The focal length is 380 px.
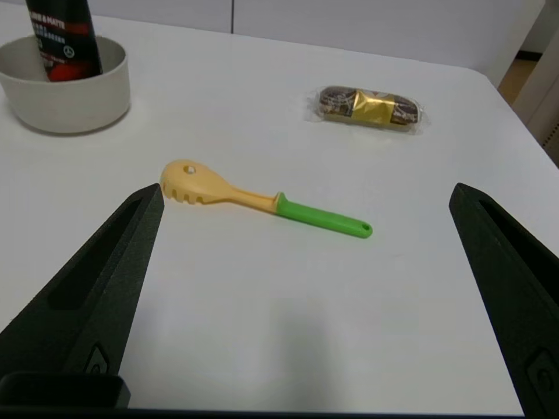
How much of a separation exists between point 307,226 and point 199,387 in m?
0.145

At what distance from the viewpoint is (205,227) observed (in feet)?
0.925

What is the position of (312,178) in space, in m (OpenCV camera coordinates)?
(0.030, -0.027, 0.345)

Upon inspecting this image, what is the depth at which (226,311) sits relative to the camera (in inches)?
9.10

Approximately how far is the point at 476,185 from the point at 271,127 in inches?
8.38

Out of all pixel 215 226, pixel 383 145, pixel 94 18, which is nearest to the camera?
pixel 215 226

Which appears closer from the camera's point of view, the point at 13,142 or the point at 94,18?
the point at 13,142

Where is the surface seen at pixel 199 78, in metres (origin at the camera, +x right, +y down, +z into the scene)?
(-0.099, -0.162, 0.467)

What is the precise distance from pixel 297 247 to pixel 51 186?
0.198m

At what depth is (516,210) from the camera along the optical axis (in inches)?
13.78

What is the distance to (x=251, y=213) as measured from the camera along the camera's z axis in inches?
11.81

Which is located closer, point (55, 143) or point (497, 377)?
point (497, 377)

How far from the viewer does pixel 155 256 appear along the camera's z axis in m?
0.255

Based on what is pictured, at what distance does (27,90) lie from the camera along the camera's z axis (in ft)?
1.000

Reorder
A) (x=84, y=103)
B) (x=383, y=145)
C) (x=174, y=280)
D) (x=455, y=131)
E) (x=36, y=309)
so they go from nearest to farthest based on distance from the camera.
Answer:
(x=36, y=309) → (x=174, y=280) → (x=84, y=103) → (x=383, y=145) → (x=455, y=131)

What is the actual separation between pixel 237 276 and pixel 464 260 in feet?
0.575

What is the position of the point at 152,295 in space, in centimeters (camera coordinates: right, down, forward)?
(-7.9, 5.4, 23.2)

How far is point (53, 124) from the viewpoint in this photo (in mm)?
330

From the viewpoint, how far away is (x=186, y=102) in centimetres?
41.7

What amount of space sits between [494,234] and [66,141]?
1.151 ft

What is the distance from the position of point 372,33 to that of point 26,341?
0.612 metres

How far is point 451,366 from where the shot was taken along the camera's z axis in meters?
0.223

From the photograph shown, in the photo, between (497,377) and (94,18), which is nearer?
(497,377)
